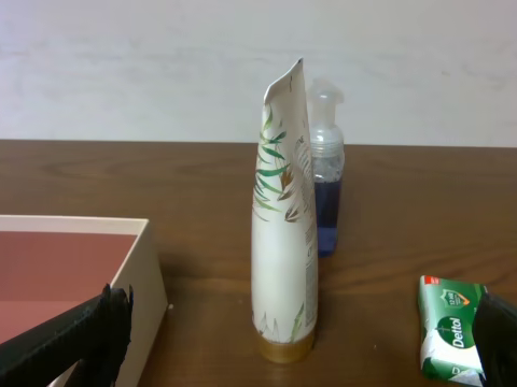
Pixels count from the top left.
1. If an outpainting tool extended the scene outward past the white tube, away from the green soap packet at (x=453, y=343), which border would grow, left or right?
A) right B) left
B)
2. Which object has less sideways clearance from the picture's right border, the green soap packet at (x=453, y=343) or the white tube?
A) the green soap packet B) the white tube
A)
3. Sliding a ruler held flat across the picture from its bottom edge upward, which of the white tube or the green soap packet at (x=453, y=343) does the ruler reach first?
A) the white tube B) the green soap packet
B)
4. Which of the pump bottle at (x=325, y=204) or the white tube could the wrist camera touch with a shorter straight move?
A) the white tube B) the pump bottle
A)
